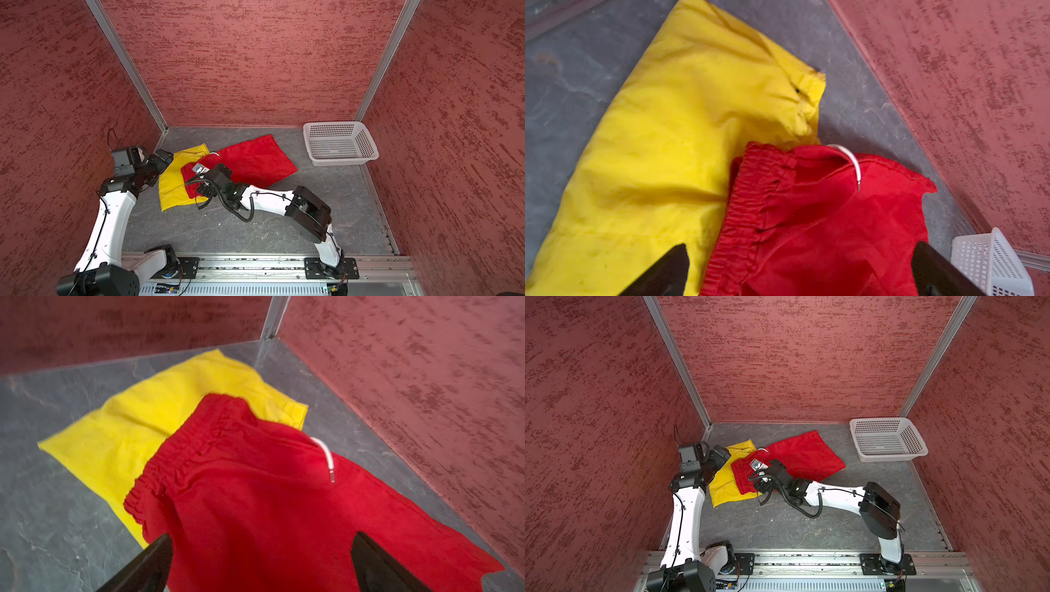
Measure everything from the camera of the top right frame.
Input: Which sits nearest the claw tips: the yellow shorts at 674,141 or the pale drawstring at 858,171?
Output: The yellow shorts
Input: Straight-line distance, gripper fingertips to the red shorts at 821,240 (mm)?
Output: Around 267 millimetres
